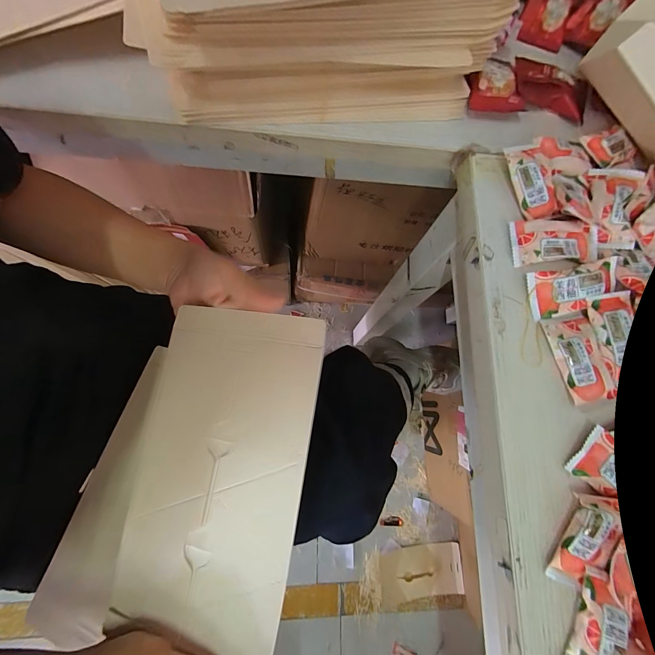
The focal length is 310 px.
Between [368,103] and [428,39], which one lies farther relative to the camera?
[368,103]

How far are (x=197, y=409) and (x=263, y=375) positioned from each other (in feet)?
0.184

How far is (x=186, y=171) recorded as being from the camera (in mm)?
461

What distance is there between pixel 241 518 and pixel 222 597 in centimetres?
4.9

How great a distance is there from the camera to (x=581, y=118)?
30.1 centimetres

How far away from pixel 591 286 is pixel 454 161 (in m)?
0.162

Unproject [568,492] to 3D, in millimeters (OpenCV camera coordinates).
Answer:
(177, 120, 226)

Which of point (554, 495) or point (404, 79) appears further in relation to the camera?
point (404, 79)

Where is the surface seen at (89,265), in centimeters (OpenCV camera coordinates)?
(-21.1, -5.5, 27.3)

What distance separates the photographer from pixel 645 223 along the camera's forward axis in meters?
0.257

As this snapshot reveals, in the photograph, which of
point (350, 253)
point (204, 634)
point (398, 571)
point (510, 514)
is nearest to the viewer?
point (204, 634)

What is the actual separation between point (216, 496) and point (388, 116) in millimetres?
340

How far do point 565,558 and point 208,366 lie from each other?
11.17 inches

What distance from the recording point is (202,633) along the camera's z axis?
19.6cm

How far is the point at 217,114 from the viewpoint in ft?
0.831

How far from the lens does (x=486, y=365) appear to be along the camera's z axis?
0.253 m

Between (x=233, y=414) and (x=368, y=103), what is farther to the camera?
(x=368, y=103)

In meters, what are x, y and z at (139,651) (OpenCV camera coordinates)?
(-0.113, 0.195, 0.186)

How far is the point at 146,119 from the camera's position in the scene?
25.6 centimetres

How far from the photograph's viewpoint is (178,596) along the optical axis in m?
0.203

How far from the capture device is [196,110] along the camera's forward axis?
9.81 inches

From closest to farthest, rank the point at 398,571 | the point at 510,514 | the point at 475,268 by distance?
1. the point at 510,514
2. the point at 475,268
3. the point at 398,571

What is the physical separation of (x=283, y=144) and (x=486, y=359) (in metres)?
0.258
